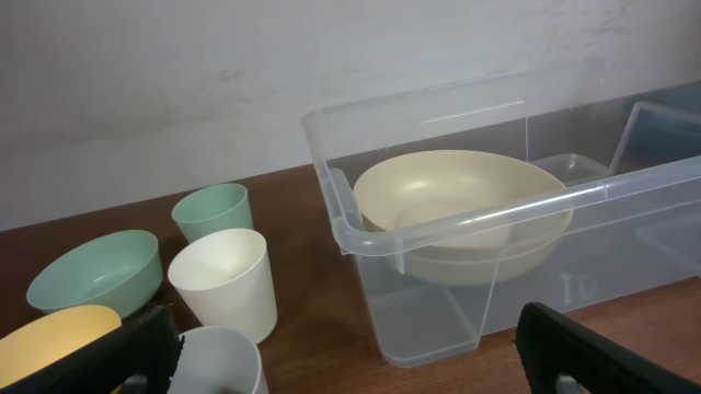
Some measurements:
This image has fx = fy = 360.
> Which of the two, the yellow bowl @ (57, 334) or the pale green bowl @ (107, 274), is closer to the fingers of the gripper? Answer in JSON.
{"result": "yellow bowl"}
